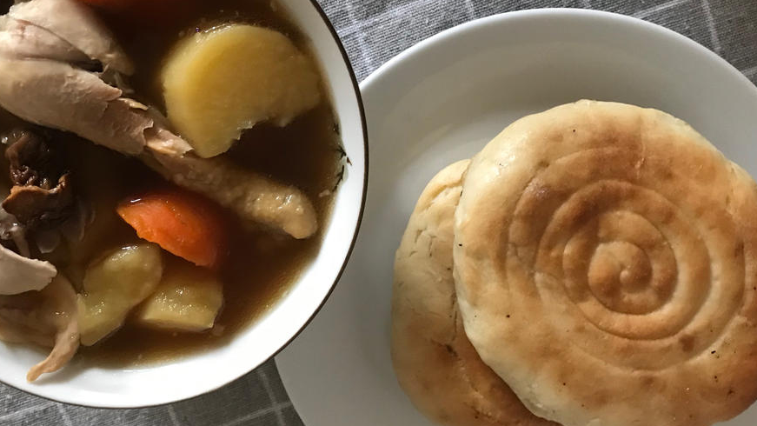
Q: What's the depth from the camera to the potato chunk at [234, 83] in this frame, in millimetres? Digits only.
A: 354
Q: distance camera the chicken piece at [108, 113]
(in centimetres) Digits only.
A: 35.5
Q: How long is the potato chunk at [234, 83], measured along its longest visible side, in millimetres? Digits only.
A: 50
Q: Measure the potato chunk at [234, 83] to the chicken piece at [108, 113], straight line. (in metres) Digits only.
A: 0.042
